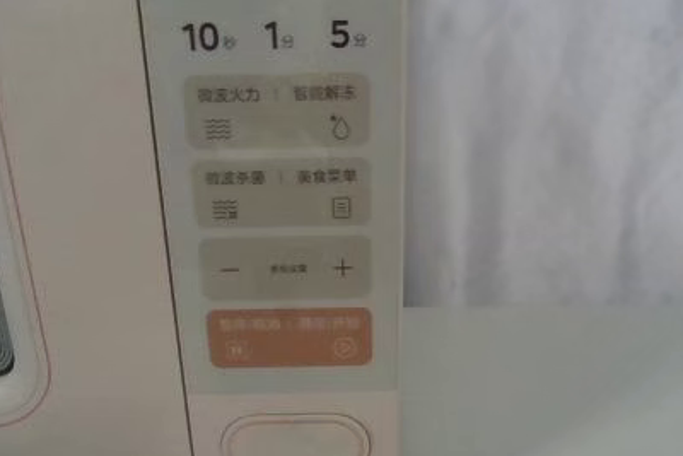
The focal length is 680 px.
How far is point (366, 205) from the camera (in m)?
0.23
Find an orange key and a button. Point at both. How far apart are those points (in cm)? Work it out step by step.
Orange key: at (289, 342), depth ~ 24.4 cm
Button: at (294, 444), depth ~ 26.2 cm
Difference in the image plane ~ 4.1 cm
Depth difference = 26.2 - 24.4 = 1.8 cm
Total distance = sqrt(difference in the image plane**2 + depth difference**2) = sqrt(4.1**2 + 1.8**2) = 4.5 cm
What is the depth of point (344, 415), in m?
0.26
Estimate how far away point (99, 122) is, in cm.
21.6
